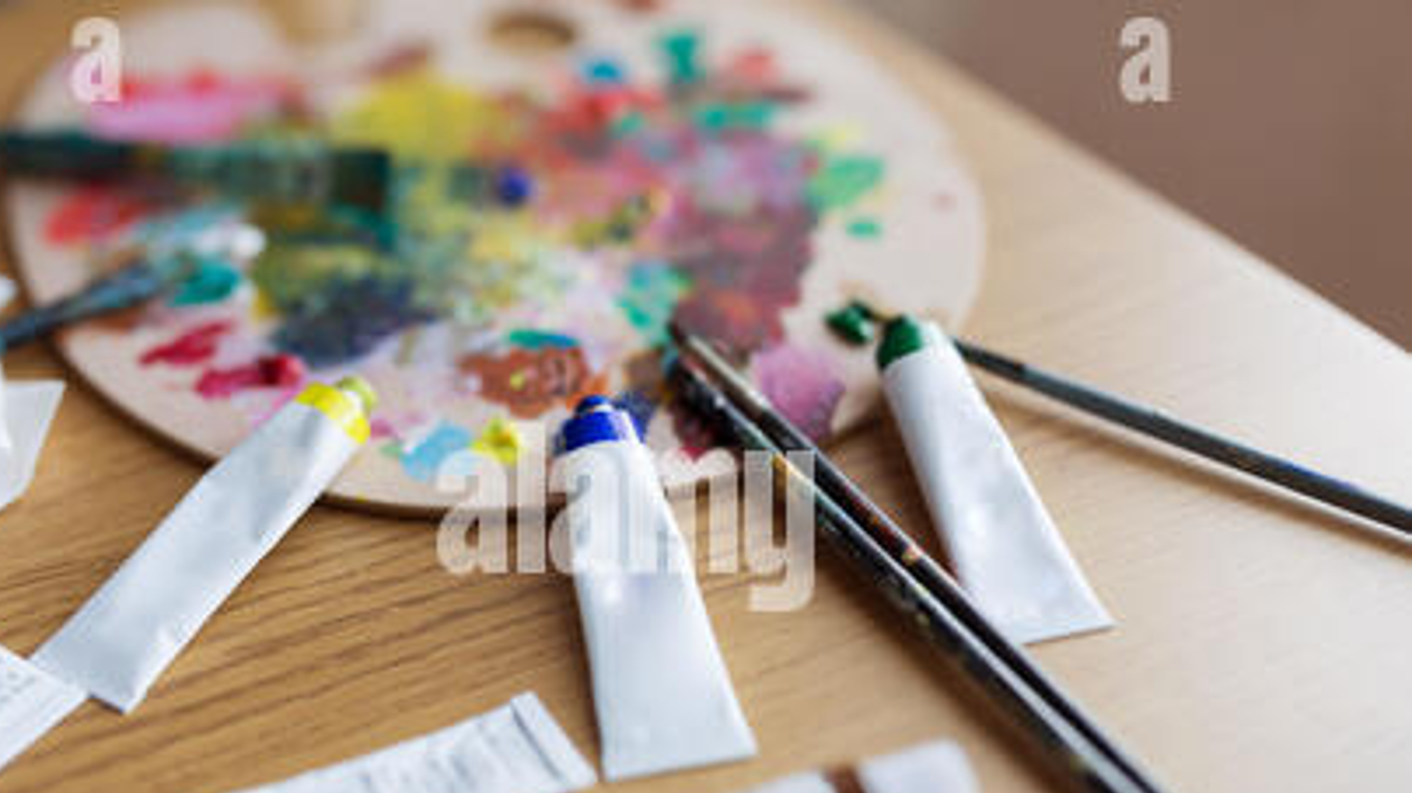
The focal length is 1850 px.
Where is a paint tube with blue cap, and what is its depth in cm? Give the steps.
Position in the image: (641, 609)
Opposite edges: (585, 399), (683, 766)
Apparent size = √((683 − 585)² + (766 − 399)²) = 380 px
Real size ≈ 7.3 cm
Distance from the camera = focal length × real size ÷ apparent size = 1850 × 7.3 ÷ 380 = 35.5 cm
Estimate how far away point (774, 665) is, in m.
0.353
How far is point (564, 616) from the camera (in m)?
0.365
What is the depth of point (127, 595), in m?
0.362
